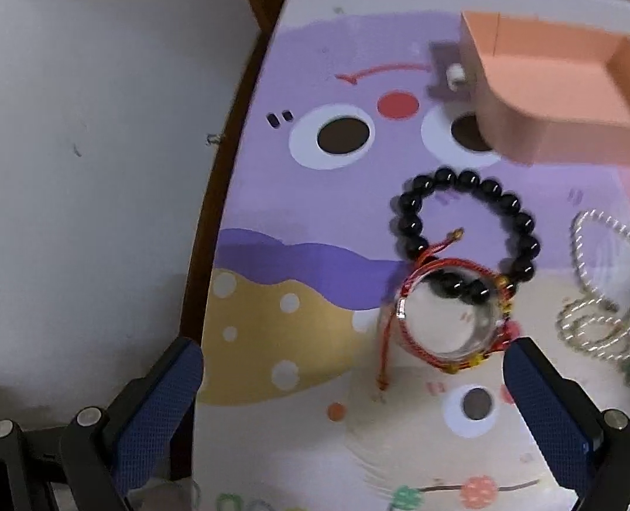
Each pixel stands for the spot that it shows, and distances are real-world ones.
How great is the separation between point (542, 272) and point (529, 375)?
0.431 ft

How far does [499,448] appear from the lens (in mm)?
156

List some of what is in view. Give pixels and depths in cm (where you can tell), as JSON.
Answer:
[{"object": "red cord bracelet", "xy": [448, 311]}, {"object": "black bead bracelet", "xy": [463, 232]}, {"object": "pink tray", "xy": [574, 95], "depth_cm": 23.0}, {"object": "cartoon-print tablecloth", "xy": [293, 171], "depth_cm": 26.8}, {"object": "pearl necklace", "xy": [606, 288]}]

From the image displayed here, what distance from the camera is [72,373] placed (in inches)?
21.74

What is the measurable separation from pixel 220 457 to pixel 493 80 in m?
0.353

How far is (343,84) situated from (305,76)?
0.044m

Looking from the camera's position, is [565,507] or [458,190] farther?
[458,190]

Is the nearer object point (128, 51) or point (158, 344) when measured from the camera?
point (128, 51)

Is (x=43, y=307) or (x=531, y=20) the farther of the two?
(x=43, y=307)

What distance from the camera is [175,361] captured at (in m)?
0.095

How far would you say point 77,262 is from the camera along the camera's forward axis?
59.5 centimetres

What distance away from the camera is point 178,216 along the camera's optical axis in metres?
0.945

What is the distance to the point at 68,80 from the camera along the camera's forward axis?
0.528 m

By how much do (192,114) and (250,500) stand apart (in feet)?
3.418

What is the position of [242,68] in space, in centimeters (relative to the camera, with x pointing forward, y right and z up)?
(128.7, -30.4, 74.4)

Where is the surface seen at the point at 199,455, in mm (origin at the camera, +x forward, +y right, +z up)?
(197, -76, -128)

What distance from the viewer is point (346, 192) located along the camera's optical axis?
0.248 metres

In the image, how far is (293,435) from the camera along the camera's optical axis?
0.622ft
